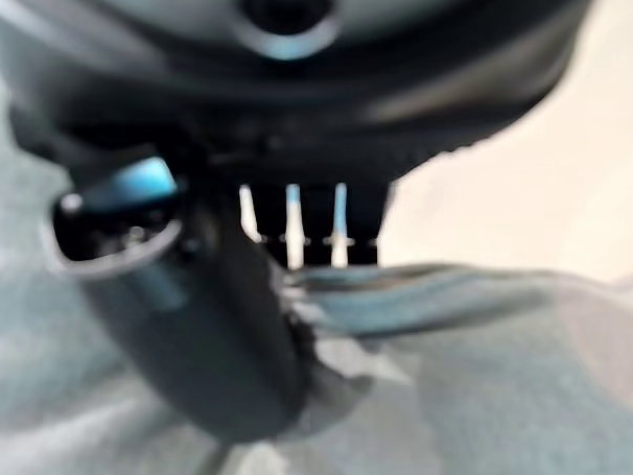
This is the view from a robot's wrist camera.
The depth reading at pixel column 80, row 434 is 3.4 inches.
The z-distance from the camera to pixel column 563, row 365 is 4.1 inches.
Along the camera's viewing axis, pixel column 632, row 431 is 3.8 inches out.
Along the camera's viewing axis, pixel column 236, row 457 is 3.7 inches out.
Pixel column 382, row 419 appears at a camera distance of 3.8 inches.
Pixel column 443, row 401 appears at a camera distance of 3.9 inches.
